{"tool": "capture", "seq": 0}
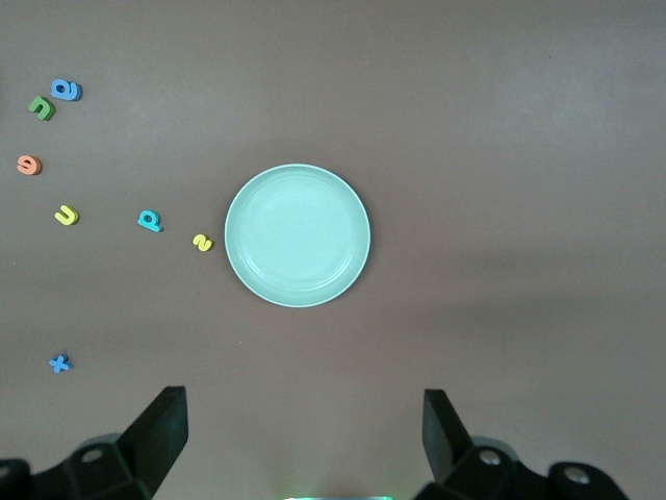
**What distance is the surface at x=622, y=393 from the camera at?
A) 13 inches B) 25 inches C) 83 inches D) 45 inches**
B

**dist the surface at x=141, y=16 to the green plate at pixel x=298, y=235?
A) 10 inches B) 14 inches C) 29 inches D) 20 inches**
B

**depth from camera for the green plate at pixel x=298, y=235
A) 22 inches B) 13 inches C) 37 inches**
A

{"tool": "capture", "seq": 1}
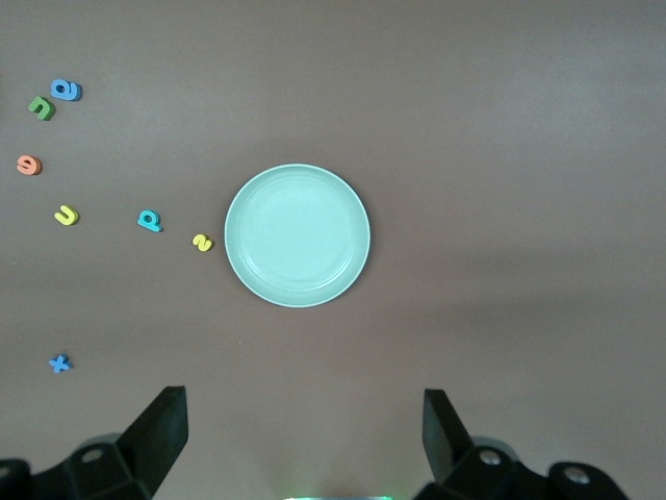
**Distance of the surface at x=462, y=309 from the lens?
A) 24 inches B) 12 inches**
A

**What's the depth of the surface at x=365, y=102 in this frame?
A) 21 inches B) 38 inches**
A

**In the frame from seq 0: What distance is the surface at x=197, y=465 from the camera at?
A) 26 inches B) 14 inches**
A

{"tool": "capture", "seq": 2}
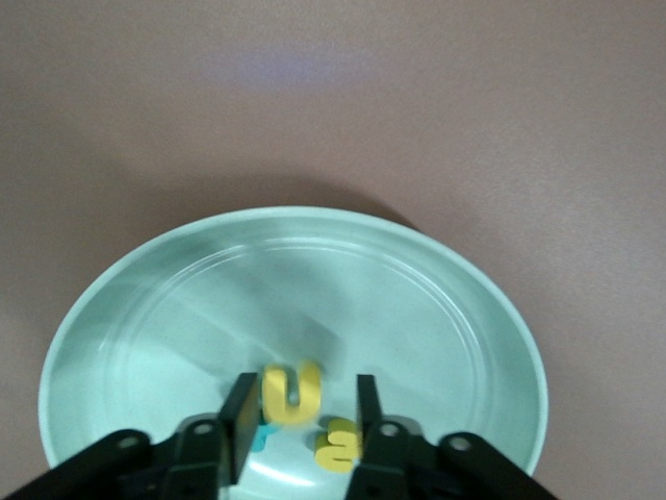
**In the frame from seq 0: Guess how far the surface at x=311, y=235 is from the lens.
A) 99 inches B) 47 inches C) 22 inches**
C

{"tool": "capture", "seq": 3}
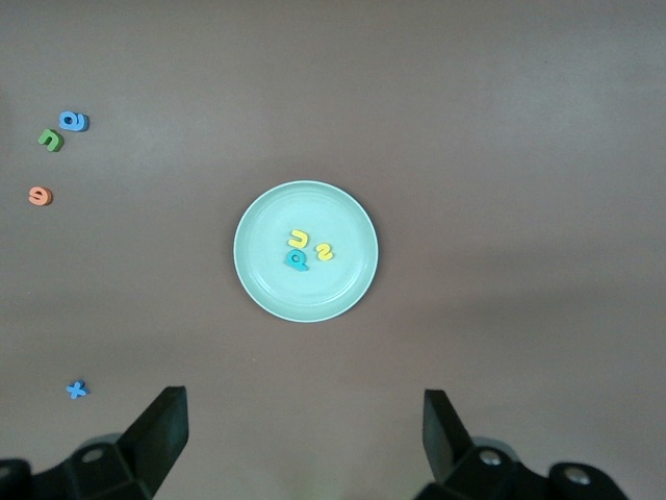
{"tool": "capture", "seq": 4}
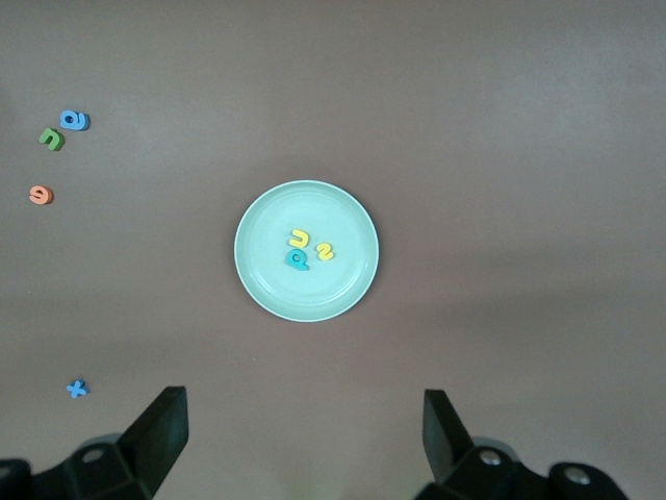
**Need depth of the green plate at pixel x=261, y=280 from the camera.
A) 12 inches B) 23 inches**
B

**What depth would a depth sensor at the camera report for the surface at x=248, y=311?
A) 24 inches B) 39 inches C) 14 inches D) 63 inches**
A

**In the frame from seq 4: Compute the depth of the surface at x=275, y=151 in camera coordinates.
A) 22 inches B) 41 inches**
A

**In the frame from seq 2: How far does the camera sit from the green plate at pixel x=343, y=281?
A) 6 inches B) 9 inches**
A

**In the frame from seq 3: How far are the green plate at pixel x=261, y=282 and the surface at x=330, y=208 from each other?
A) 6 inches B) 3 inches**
A

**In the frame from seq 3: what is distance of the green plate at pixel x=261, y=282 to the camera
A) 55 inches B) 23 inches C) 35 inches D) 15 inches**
B

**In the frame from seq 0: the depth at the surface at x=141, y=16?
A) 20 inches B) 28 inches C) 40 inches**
A

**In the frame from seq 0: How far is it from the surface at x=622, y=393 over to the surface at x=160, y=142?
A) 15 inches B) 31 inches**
B

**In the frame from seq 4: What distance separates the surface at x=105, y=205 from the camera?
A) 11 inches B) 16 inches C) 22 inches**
C

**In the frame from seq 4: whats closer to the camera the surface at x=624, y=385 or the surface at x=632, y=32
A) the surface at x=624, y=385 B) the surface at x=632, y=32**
B

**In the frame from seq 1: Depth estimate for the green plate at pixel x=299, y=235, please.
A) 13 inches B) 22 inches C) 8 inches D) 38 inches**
B

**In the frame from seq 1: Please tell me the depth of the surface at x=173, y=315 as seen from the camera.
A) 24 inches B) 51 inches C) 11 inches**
A

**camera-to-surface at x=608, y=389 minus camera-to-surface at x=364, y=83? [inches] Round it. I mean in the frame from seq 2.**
2 inches

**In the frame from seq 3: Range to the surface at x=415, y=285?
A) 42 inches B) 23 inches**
B

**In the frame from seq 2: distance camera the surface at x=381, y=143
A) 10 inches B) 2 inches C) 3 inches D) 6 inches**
D

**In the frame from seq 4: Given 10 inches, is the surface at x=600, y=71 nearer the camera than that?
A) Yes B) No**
B

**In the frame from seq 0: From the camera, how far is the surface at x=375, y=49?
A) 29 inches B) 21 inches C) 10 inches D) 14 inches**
B

